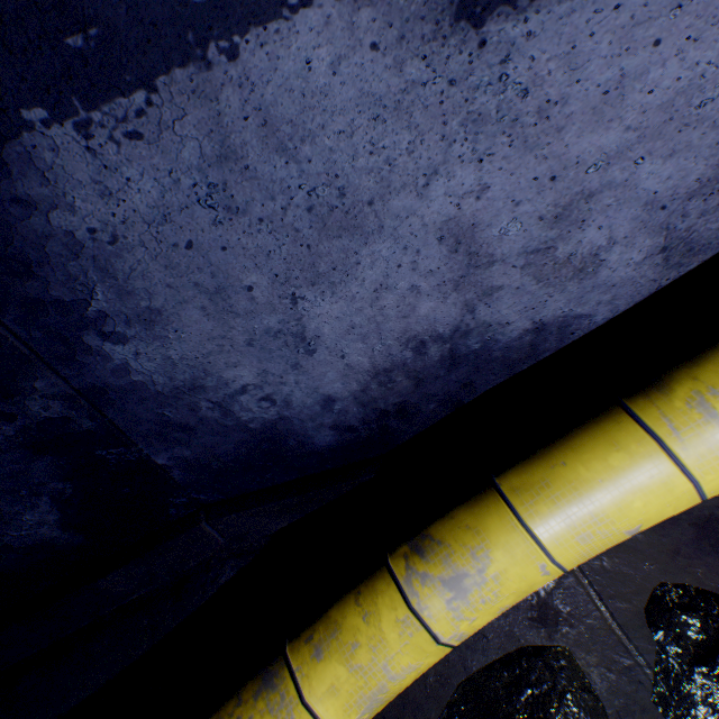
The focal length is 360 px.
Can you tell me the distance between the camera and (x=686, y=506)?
42.9 inches

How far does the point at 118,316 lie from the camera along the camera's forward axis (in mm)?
1153

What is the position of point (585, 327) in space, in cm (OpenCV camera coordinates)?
(87, -12, 138)

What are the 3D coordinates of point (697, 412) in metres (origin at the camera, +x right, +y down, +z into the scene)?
(0.93, 0.15, 0.99)

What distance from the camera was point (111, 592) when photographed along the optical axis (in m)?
1.74

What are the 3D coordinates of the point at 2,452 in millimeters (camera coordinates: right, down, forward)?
(-1307, 340, 1317)

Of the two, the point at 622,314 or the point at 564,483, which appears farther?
the point at 622,314

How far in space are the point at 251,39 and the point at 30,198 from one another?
0.68 meters

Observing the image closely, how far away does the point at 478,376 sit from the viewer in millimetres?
1531

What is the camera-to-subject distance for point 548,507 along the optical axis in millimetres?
1115

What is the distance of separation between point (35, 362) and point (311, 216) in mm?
1054

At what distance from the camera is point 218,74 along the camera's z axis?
2.70ft

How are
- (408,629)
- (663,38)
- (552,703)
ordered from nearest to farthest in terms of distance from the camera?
(663,38) → (408,629) → (552,703)

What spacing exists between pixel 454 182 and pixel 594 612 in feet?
5.76

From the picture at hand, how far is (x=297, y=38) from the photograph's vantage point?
0.80 meters

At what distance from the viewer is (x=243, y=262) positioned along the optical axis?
1100 millimetres

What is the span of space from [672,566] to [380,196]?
1862mm

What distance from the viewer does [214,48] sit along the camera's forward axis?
2.61 ft

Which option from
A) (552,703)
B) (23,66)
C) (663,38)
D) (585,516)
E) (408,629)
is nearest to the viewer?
(23,66)

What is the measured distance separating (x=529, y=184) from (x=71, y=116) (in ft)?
3.90

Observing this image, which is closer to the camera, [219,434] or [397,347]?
[397,347]

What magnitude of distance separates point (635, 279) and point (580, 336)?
0.86 ft

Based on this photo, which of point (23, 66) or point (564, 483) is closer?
point (23, 66)
